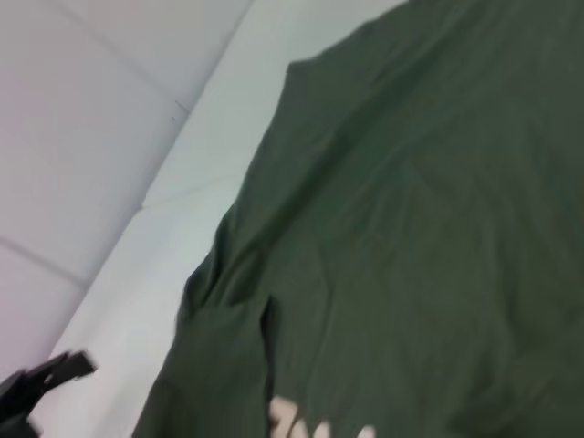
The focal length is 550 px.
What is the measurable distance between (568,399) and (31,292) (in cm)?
81.2

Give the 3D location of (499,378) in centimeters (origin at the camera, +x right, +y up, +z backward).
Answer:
(10.3, -7.9, -28.3)

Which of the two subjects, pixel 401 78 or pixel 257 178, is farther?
pixel 257 178

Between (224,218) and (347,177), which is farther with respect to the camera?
(224,218)

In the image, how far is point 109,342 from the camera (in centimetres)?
70.3

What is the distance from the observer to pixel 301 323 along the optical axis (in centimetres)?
43.1

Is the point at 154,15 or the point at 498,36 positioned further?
the point at 154,15

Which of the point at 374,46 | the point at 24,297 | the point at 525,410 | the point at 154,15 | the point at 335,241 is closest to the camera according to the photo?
the point at 525,410

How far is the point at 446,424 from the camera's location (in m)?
0.288

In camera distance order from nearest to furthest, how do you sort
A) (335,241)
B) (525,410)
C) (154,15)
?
(525,410) < (335,241) < (154,15)

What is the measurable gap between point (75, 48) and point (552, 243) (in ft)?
2.895

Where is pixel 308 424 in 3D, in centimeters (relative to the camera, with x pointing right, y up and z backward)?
(0.8, -13.2, -36.4)

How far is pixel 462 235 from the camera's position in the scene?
359 millimetres

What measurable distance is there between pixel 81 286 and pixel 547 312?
79.4 cm

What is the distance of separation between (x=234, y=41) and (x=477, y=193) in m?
0.913

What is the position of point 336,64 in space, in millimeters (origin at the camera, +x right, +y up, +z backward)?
(49, 196, -686)

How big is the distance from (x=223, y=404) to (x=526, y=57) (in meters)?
0.352

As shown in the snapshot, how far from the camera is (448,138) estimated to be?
16.92 inches

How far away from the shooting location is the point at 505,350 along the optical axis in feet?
0.951

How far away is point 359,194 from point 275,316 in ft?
0.410

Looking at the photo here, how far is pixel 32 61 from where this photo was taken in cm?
90.4

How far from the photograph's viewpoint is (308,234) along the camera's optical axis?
0.495 metres

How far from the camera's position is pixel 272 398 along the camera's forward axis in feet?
1.331
